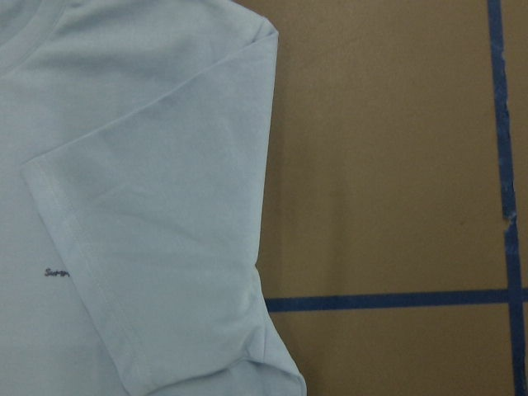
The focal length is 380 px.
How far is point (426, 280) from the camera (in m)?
0.26
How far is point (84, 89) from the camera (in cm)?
27.0
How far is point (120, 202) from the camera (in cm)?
26.1
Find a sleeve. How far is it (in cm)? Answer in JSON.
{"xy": [149, 201], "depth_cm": 26.1}
